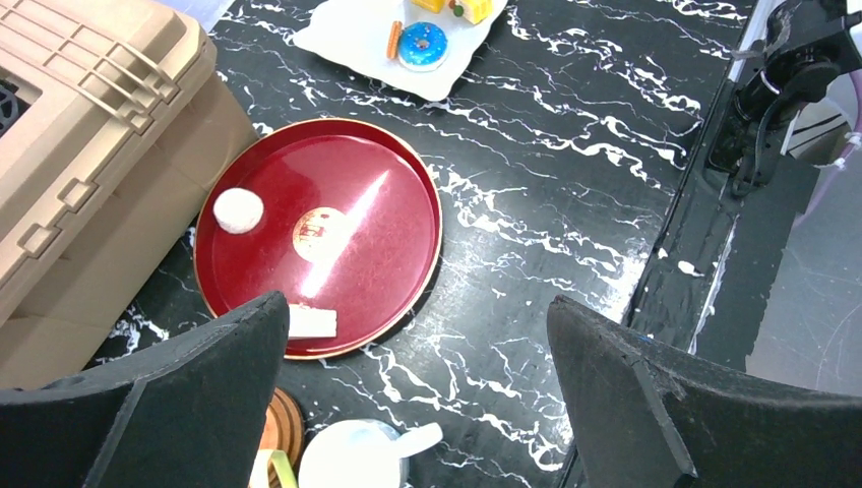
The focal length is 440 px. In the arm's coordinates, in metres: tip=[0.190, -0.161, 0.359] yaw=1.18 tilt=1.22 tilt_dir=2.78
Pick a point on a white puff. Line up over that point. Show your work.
White puff: pixel (238, 207)
Where the gripper would land: (446, 372)
Offset right in the picture ≈ -0.248 m
Offset up in the picture ≈ 0.191 m
Picture right, in the arm's axes = (cos(yaw), sin(yaw)) = (cos(1.18), sin(1.18)) = (0.381, 0.925)
Picture up, in the arm's axes = (-sin(yaw), cos(yaw)) = (-0.925, 0.381)
Move = offset right × picture right + offset up × picture up = -0.248 × (0.381, 0.925) + 0.191 × (-0.925, 0.381) = (-0.271, -0.157) m
Target = tip + move = (0.190, -0.161) + (-0.271, -0.157) = (-0.081, -0.318) m
Distance to move = √((-0.271)² + (-0.157)²) = 0.313 m
Lined up before moving (within 0.02 m)? 0.313 ≥ 0.02, so no
